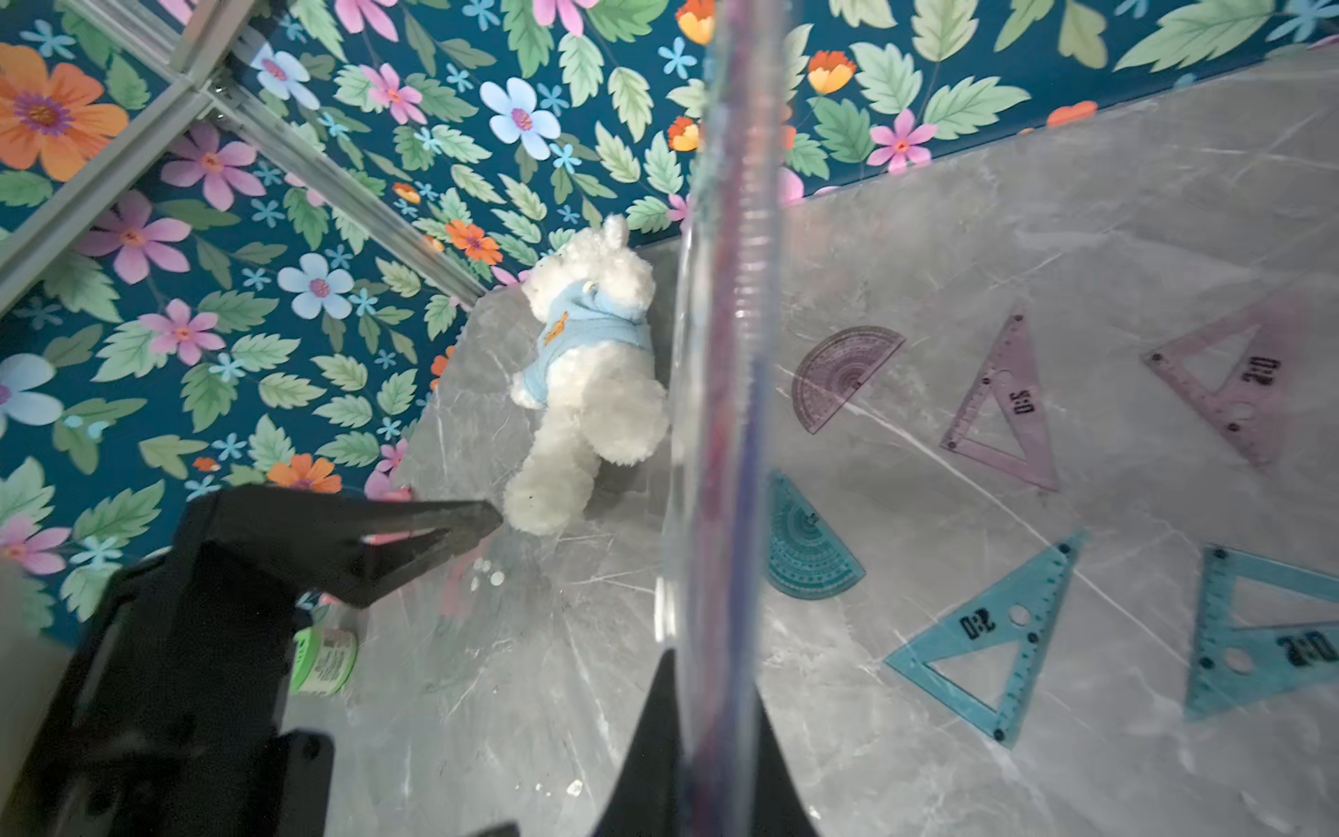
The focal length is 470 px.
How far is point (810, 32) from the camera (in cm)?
37.8
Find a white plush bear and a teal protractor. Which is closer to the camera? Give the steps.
White plush bear: at (579, 286), depth ≈ 45.7 cm
Teal protractor: at (816, 568), depth ≈ 32.2 cm
Depths: 32.2 < 45.7
Closer: teal protractor
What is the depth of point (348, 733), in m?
0.494
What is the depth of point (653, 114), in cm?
47.3
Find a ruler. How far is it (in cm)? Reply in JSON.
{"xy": [1006, 379], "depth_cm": 31.3}
